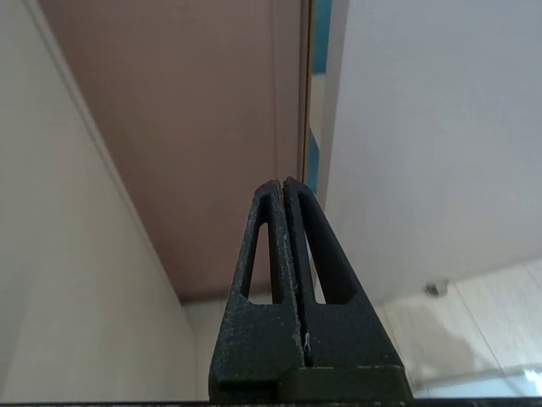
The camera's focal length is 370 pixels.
Pick the farther one: point (253,43) or point (484,312). point (484,312)
Is point (453,93) farther from the camera than point (428,192), or is it the other way around? point (428,192)
Checking: how far is point (81,76) from my camera right now, in centimetres? Number only. 47.4
Report the point-to-point distance between point (253,43) and point (438,137). Give it in centimetres. Number only. 28.6
distance from camera to point (438,137), in centimetres? Number only. 52.6
